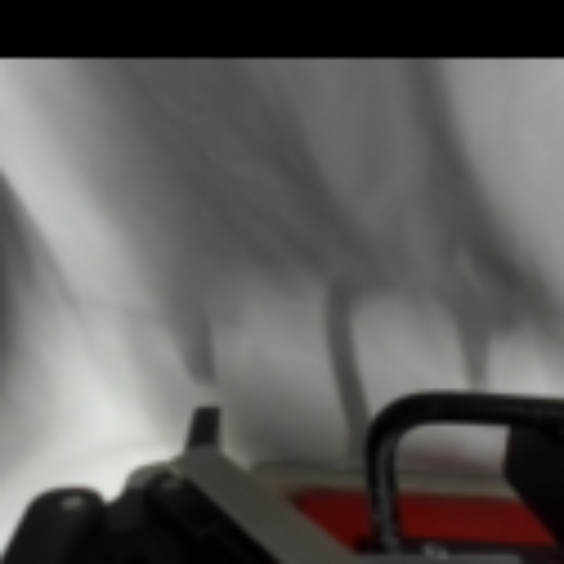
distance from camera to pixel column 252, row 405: 7.1 inches
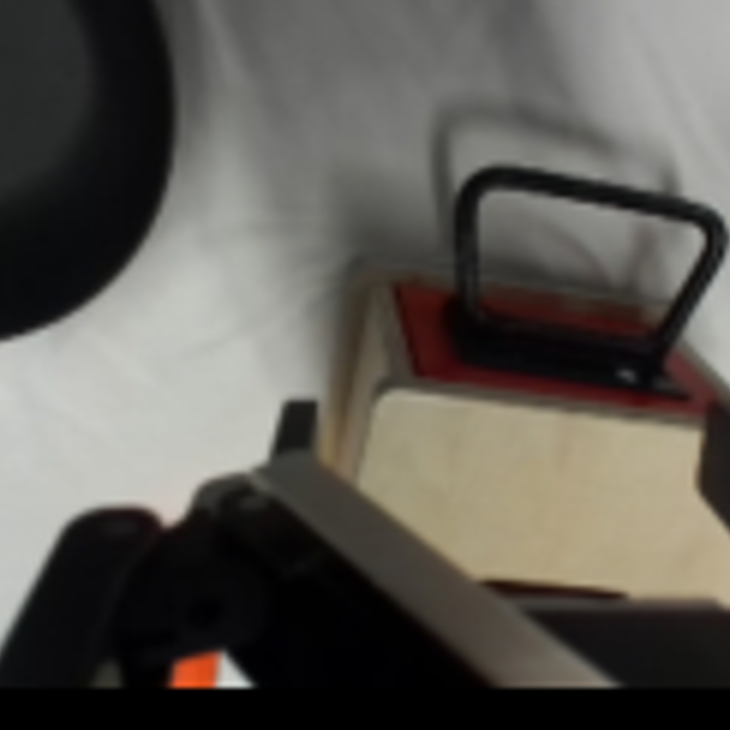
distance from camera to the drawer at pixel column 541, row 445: 9.1 inches
